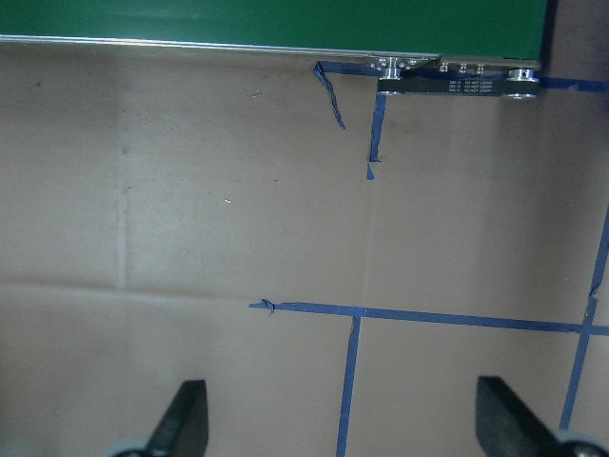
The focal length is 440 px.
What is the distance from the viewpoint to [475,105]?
421mm

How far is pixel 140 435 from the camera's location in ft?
1.65

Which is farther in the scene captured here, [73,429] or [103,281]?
[73,429]

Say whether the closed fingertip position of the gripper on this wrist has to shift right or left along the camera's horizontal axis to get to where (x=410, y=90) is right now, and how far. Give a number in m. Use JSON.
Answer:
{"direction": "right", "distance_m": 0.075}

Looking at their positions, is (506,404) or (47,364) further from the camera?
(47,364)

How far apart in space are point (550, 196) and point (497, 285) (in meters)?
0.10

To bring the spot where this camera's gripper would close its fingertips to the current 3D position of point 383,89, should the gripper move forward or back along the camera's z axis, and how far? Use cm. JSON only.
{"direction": "forward", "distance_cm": 21.9}

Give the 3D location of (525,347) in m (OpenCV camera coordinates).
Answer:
(0.233, 0.126, 0.469)

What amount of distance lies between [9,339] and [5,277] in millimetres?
71

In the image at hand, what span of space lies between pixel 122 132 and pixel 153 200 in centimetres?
7.2

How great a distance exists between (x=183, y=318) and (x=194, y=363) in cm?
5.3

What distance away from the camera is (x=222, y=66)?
420 mm

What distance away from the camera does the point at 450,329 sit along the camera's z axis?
467 mm

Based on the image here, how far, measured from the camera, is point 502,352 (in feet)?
1.54

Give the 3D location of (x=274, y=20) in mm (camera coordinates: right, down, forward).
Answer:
(-25, -162, 344)

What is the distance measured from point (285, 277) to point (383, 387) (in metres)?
0.16

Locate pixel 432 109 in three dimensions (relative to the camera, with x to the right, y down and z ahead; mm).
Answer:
(120, -114, 423)

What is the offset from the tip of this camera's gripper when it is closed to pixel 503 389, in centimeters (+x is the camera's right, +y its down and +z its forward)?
(4.8, -0.9, -2.7)

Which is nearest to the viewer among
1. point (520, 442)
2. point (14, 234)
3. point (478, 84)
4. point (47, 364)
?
point (520, 442)

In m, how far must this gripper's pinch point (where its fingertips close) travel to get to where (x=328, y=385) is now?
0.34

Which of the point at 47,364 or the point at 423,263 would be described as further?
the point at 47,364

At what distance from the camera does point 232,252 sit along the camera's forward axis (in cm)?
45.7

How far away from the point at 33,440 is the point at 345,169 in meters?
0.47

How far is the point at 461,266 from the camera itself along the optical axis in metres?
0.45

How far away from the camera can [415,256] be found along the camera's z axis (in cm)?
45.3

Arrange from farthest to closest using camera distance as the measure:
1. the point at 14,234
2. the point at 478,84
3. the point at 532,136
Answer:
the point at 14,234
the point at 532,136
the point at 478,84

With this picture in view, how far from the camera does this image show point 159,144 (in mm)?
436
